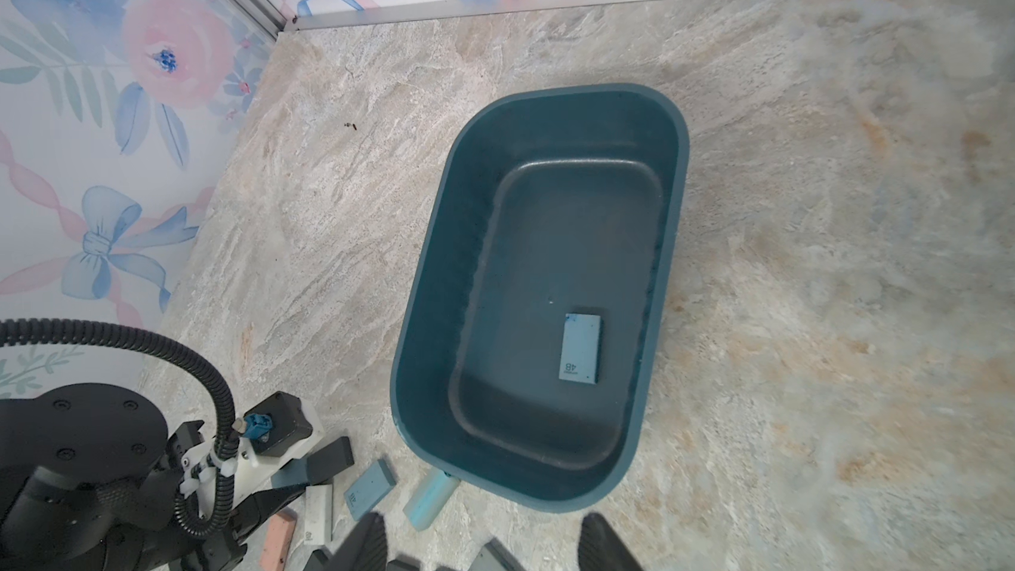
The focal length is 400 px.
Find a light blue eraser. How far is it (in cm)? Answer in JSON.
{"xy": [373, 484], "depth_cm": 33.1}
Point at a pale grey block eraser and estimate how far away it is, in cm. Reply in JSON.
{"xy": [584, 325], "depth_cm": 28.1}
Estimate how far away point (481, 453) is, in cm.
28.3
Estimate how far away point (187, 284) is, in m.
0.545
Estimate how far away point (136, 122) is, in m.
0.532
